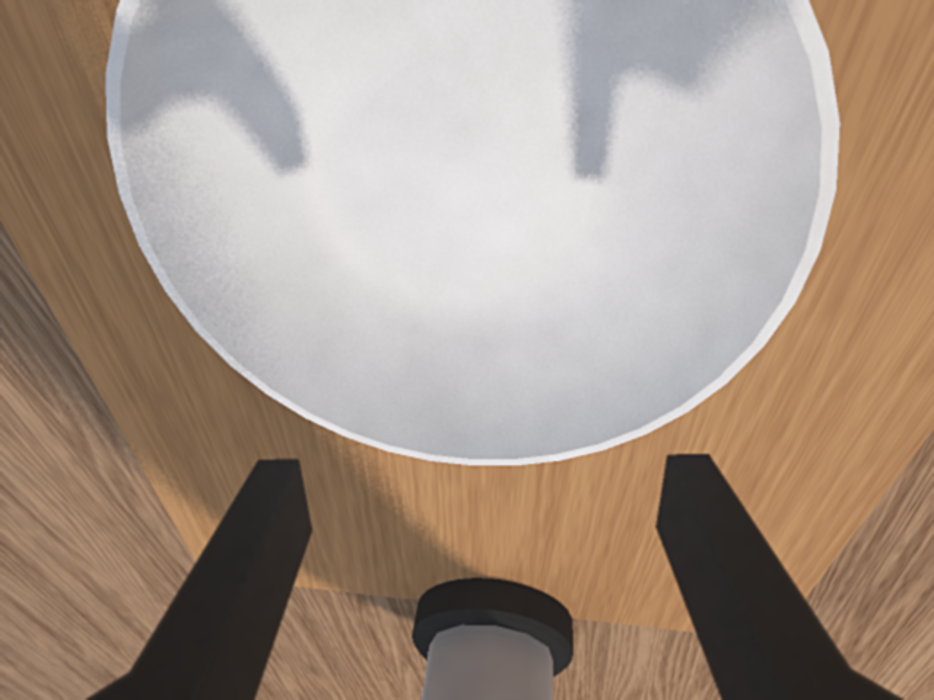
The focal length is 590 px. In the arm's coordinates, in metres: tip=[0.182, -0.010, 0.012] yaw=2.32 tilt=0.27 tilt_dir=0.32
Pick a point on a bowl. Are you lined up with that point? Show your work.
Bowl: at (477, 204)
Going straight down, the gripper lands at: (511, 247)
Gap right in the image ≈ -0.010 m
Gap up in the image ≈ 0.013 m
Image right, in the arm's axes = (cos(yaw), sin(yaw)) = (cos(2.32), sin(2.32)) = (-0.681, 0.732)
Image up, in the arm's axes = (-sin(yaw), cos(yaw)) = (-0.732, -0.681)
Move = gap right * image right + gap up * image up = -0.010 * (-0.681, 0.732) + 0.013 * (-0.732, -0.681) = (-0.003, -0.016) m
Target = tip + move = (0.182, -0.010) + (-0.003, -0.016) = (0.179, -0.026) m
Distance to move = sqrt((-0.003)^2 + (-0.016)^2) = 0.016 m
Lined up (within 0.02 m)? 0.016 < 0.02, so yes
